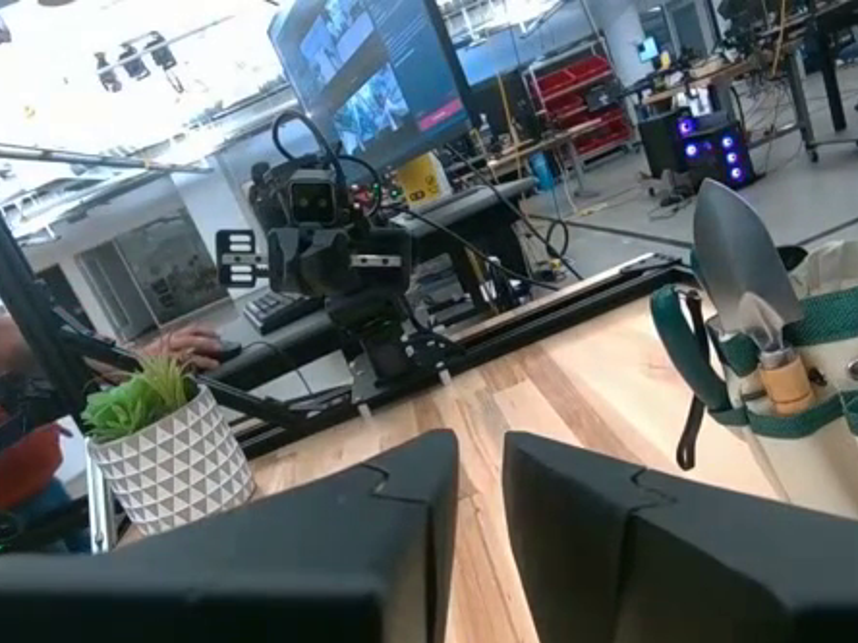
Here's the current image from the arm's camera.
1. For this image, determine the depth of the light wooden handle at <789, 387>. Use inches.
The light wooden handle at <789, 387> is at a depth of 10.4 in.
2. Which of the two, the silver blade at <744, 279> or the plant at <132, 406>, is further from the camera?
Between the plant at <132, 406> and the silver blade at <744, 279>, the one that lies farther from the camera is the plant.
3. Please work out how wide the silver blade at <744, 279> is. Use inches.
In reality, the silver blade at <744, 279> is 1.4 in wide.
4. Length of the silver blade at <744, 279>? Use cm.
The overall length of the silver blade at <744, 279> works out to 7.7 cm.
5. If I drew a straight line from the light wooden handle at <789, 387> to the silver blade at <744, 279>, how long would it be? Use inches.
In the real scene, the light wooden handle at <789, 387> and the silver blade at <744, 279> are separated by 2.0 in, point to point.
